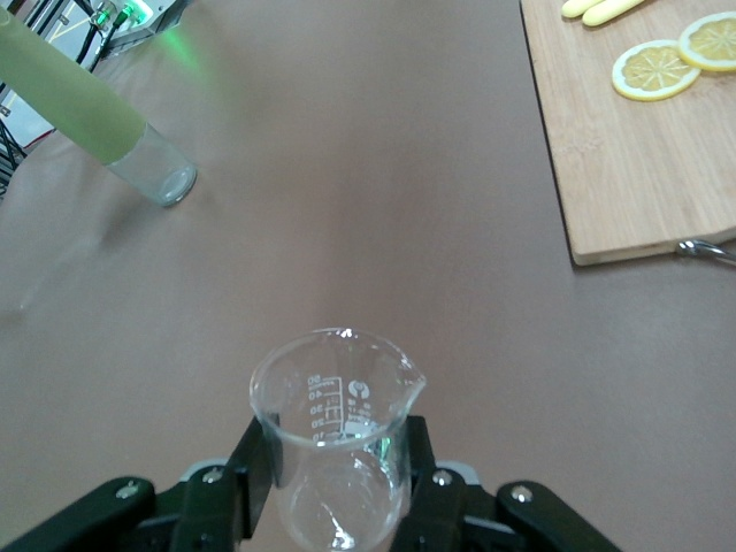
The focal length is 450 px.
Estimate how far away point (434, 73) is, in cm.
46.6
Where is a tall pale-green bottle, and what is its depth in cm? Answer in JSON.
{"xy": [86, 104], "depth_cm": 44.7}
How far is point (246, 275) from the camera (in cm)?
44.2
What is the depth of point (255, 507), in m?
0.135
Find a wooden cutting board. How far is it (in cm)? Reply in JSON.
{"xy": [621, 174], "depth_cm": 30.8}
